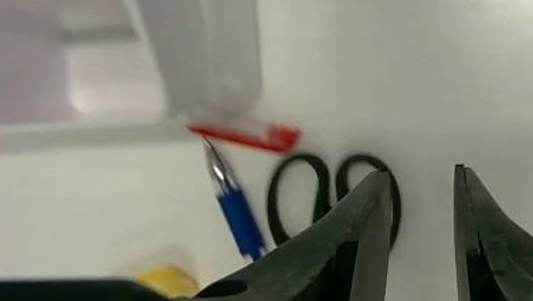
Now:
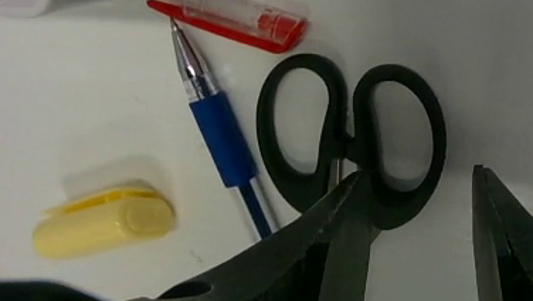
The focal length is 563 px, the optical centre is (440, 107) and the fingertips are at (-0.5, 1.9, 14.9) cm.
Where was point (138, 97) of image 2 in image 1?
[174, 200]
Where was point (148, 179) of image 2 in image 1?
[178, 264]
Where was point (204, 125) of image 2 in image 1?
[227, 212]
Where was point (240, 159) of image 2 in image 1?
[252, 234]
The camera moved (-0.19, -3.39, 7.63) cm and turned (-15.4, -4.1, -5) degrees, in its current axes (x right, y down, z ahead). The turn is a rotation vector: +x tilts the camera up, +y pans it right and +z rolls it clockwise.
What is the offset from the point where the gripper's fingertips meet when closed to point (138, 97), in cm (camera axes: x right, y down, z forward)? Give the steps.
Same point in image 1: (174, 200)
Lens distortion: small
Corrected for the turn = (174, 200) rotated by (15.4, 4.1, 5) degrees = (222, 26)
Parallax in x = 222 - 138 = 84 px
Pixels from centre = 222 - 440 = -218 px
Depth = (focal length × move right - pixels from centre × move ahead) / parallax = (563 × (-0.19) - (-218) × 7.63) / 84 = (-106.97 - (-1663.34)) / 84 = 1556.37 / 84 = 18.5 cm
Right of the camera ≈ -10.1 cm
Down from the camera ≈ -0.4 cm
Offset = (right, down, depth) - fingertips = (-10.1, -0.4, 18.5) - (-0.5, 1.9, 14.9) = (-9.6, -2.3, 3.6) cm
Between the fingers? no
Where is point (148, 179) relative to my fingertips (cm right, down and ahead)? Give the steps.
Same point in image 1: (178, 264)
Lens distortion: small
Corrected for the turn = (178, 264) rotated by (15.4, 4.1, 5) degrees = (227, 87)
Parallax in y = 87 - 179 = -92 px
Pixels from centre = 87 - 107 = -20 px
Depth = (focal length × move down - pixels from centre × move ahead) / parallax = (563 × (-3.39) - (-20) × 7.63) / (-92) = (-1908.57 - (-152.6)) / (-92) = -1755.97 / (-92) = 19.1 cm
Right of the camera = (x - centre x) × depth / focal length = (148 - 440) × 19.1 / 563 = -9.9 cm
Down from the camera = (y - centre y) × depth / focal length = (179 - 107) × 19.1 / 563 = 2.4 cm
Offset = (right, down, depth) - fingertips = (-9.9, 2.4, 19.1) - (-0.5, 1.9, 14.9) = (-9.4, 0.5, 4.2) cm
Between the fingers? no
